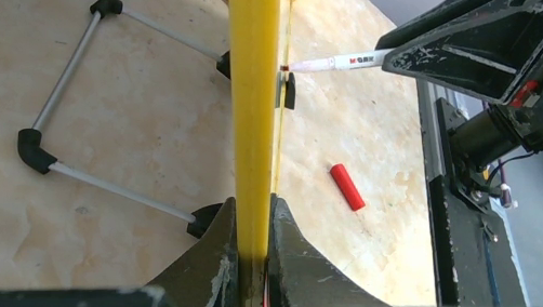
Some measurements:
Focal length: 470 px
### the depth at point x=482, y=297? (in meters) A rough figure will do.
0.46 m

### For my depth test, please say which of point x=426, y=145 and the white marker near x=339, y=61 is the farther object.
Point x=426, y=145

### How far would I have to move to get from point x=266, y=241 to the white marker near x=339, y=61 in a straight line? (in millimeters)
209 mm

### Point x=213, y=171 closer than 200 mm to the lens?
No

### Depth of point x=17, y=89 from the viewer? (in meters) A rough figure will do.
0.25 m

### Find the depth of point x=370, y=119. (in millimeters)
524 mm

